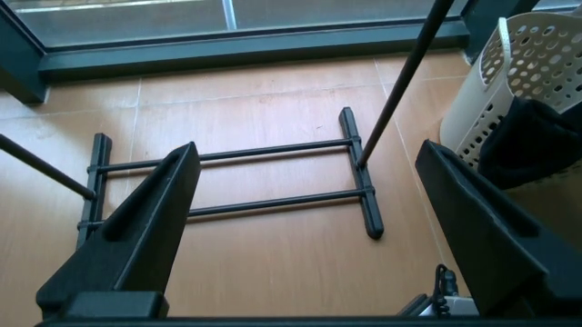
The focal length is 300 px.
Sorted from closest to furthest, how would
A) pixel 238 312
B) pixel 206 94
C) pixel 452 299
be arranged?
pixel 452 299 → pixel 238 312 → pixel 206 94

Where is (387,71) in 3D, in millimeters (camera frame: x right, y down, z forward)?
(369, -341, 1083)

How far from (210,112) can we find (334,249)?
597 millimetres

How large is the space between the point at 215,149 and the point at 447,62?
2.957ft

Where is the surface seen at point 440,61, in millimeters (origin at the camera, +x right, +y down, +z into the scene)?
(572, -384, 1096)

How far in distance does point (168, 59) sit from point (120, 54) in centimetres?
17.5

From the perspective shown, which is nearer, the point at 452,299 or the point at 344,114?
the point at 452,299

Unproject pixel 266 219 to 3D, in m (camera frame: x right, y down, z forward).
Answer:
(-0.057, 0.154, 0.826)

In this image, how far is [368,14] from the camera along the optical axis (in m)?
1.074

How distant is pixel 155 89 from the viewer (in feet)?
3.359

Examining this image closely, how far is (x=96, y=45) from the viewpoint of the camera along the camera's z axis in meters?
1.037

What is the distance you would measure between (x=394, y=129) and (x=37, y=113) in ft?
3.871

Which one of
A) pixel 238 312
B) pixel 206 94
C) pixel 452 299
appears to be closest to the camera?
pixel 452 299

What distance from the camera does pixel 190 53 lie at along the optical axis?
3.344ft

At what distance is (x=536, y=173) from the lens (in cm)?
58.5

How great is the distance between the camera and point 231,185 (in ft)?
2.889

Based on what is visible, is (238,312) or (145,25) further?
(145,25)

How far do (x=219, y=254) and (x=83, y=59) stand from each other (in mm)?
816

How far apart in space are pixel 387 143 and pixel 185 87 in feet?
2.343

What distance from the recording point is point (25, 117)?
3.173ft

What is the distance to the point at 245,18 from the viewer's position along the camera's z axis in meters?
1.043

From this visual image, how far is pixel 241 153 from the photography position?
88.2cm

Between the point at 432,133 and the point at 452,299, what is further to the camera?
the point at 432,133
